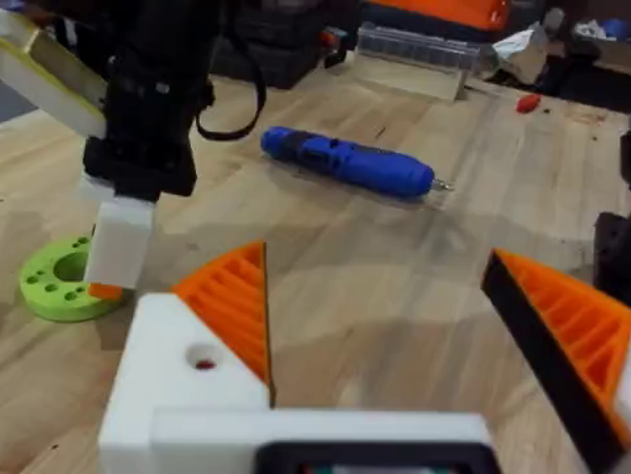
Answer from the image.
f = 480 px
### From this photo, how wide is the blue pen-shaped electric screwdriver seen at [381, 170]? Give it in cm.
approximately 4.3 cm

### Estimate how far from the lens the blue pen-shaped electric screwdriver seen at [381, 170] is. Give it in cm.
approximately 52.6 cm

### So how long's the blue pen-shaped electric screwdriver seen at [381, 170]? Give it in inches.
approximately 9.2 in

